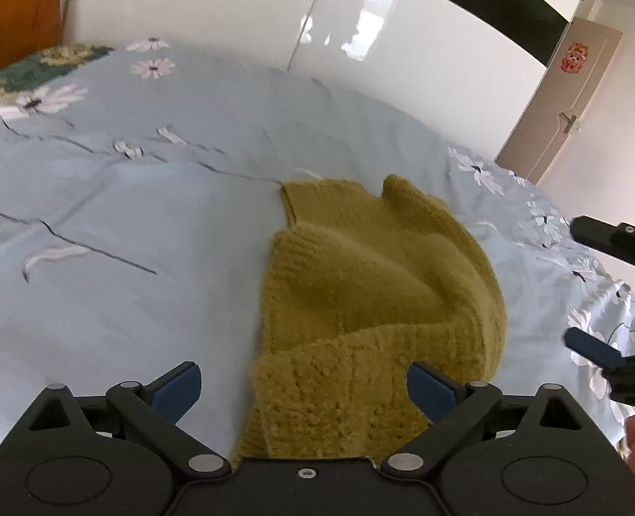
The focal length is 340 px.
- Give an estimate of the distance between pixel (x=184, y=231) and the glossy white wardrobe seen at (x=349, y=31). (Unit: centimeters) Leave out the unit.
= 121.9
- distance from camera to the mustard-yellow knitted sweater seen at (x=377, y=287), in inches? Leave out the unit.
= 10.7
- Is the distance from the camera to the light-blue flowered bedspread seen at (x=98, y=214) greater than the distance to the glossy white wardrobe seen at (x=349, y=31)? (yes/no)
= No.
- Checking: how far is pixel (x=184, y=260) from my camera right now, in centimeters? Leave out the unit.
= 26.7
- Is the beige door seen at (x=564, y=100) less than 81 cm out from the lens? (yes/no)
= No.
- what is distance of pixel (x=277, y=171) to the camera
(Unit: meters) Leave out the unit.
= 0.447
